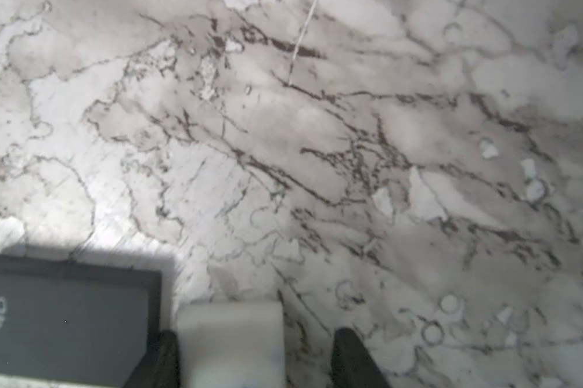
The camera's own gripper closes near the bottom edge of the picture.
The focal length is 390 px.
Query: how far up or down should you move the gripper, in its own frame, to line up on the black eraser at column 60, row 319 in cm? Format: JSON Positive means down.
Result: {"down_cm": -1.1}
Query: The black eraser at column 60, row 319 is on the left or the right of the end effector? Format: JSON
Result: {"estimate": "left"}
Query: Where along the depth axis is the black eraser at column 60, row 319, counting from the camera in cm? Format: JSON
Result: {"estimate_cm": 9.2}
